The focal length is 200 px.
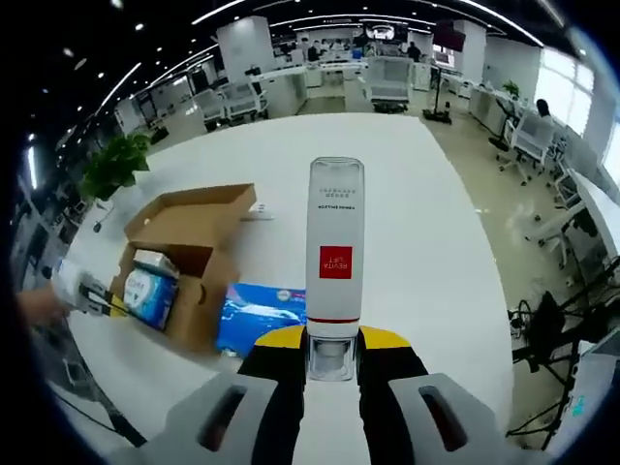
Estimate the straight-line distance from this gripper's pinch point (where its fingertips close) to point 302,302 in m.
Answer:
0.115

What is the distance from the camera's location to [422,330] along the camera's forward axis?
0.258m

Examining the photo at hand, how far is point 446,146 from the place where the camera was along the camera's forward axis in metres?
2.069

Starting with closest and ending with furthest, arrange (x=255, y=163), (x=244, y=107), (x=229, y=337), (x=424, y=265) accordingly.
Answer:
(x=229, y=337) → (x=424, y=265) → (x=255, y=163) → (x=244, y=107)

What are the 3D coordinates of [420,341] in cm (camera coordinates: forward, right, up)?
(24.9, 13.9, -15.4)

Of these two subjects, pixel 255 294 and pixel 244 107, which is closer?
pixel 255 294

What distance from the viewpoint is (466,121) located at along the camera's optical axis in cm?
267.5

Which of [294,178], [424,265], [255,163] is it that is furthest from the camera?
[255,163]

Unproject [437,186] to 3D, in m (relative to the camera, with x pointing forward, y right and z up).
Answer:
(0.442, 0.275, 0.124)

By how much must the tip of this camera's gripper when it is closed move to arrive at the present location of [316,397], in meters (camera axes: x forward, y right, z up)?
(0.088, -0.025, -0.165)

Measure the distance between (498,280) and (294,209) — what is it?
1.455 ft

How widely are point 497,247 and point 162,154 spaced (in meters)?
2.446

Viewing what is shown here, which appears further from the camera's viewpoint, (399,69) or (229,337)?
(399,69)

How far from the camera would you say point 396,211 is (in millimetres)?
402

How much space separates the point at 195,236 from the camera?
0.295m

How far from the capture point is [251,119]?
2.469m

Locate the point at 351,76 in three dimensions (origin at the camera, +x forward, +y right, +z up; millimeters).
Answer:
(2154, 342, 2204)

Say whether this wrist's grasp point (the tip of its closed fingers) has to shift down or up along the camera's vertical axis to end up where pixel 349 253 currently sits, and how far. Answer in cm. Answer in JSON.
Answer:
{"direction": "up", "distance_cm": 4.8}

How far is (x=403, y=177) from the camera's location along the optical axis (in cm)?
46.7

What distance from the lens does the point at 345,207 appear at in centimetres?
9.4

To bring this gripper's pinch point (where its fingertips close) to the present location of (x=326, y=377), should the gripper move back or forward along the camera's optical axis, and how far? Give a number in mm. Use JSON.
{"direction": "back", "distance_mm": 30}

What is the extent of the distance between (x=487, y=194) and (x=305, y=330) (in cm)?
222.7

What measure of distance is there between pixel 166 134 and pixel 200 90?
1.545m

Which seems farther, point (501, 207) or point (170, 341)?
point (501, 207)

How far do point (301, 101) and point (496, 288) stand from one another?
375.4cm

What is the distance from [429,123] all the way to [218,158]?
3.075 meters

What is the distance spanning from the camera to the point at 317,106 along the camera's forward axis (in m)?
2.948
